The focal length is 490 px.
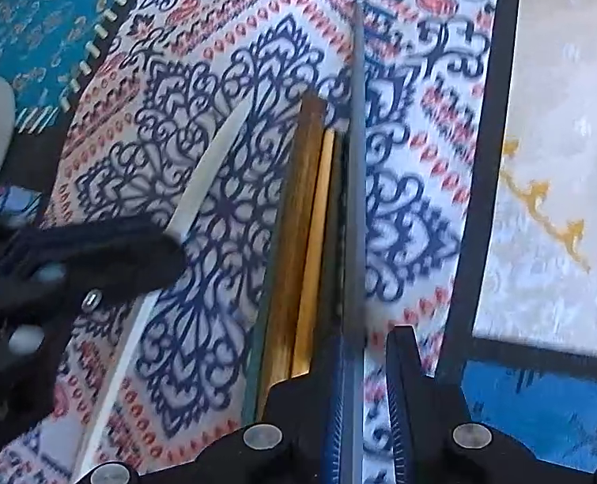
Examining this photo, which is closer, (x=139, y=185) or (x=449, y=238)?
(x=449, y=238)

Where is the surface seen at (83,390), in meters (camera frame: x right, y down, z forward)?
(-0.080, 0.054, 0.161)

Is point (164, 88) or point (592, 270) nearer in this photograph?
point (592, 270)

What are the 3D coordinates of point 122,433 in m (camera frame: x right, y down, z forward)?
(-0.061, 0.065, 0.151)

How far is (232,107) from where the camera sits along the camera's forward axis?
0.545ft

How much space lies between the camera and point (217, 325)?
0.484 feet

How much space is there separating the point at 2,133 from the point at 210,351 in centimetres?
16.2

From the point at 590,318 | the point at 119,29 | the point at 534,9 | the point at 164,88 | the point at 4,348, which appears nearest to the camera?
the point at 4,348

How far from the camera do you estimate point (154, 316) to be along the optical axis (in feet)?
0.514

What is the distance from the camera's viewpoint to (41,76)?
0.219 m

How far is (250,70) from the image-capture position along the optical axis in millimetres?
168

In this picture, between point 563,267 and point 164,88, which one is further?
point 164,88

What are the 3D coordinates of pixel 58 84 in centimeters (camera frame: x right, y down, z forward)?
(-12.0, -7.5, 21.0)

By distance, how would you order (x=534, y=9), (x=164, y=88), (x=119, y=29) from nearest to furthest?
1. (x=534, y=9)
2. (x=164, y=88)
3. (x=119, y=29)

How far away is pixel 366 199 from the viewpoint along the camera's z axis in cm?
13.9

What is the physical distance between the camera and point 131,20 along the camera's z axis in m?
0.203

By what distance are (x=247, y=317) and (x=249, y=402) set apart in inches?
0.99

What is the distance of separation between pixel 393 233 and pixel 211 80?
0.092 metres

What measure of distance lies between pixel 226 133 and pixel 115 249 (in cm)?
5.8

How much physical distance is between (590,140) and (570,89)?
17 mm

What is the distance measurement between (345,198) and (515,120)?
5.5 centimetres

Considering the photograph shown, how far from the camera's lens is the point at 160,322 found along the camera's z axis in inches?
6.11

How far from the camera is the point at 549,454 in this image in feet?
0.344
